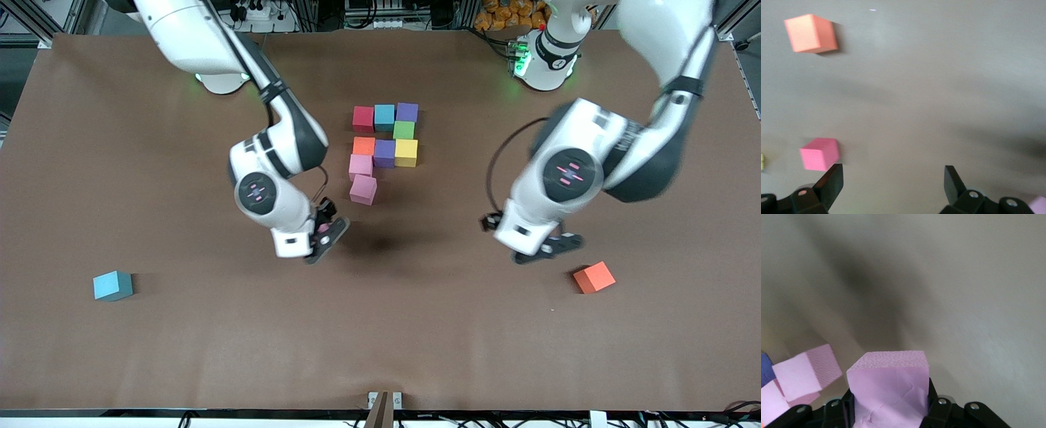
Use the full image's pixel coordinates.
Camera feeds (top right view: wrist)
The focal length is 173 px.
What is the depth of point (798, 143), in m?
0.486
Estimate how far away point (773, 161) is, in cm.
52.2
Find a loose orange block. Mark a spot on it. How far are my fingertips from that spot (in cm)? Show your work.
Where the fingertips would meet: pixel (894, 174), depth ≈ 16.4 cm
Loose orange block: pixel (811, 33), depth ≈ 33.0 cm
Ahead = object depth - fingertip depth = 33.0 - 16.4 = 16.6 cm
Right of the fingertips ≈ -17.1 cm
Down from the fingertips ≈ -20.7 cm
Straight-line distance = √(ahead² + right² + down²) = √(16.6² + (-17.1)² + (-20.7)²) = 31.6 cm
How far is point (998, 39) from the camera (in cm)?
33.1
